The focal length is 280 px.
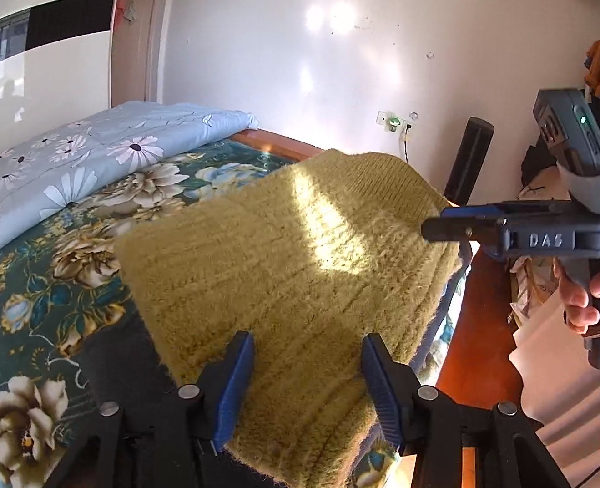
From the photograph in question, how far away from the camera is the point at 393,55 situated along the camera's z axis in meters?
1.354

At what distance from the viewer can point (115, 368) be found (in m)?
0.151

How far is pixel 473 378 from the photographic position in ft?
2.516

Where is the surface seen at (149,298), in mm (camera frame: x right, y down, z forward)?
(-79, 27, 129)

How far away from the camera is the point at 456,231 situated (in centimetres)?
17.1

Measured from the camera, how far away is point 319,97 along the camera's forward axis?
177.5 cm

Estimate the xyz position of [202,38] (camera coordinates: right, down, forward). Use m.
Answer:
(-0.965, -2.055, 2.095)

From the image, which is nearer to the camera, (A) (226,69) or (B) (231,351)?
(B) (231,351)

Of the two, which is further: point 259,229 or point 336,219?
point 336,219

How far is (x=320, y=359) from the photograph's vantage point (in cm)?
12.0

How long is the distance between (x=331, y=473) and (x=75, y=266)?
1.433ft

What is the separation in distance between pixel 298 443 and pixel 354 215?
0.176 metres

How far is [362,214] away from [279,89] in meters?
2.079

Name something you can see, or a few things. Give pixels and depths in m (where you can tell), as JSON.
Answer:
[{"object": "teal floral blanket", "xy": [27, 309]}, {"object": "mustard-yellow knitted sweater", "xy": [296, 273], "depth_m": 0.166}]

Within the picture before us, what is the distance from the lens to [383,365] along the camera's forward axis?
0.303 ft

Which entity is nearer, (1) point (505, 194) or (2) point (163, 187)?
(2) point (163, 187)

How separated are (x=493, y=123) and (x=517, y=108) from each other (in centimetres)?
19.1

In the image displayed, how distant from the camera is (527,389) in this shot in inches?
25.59
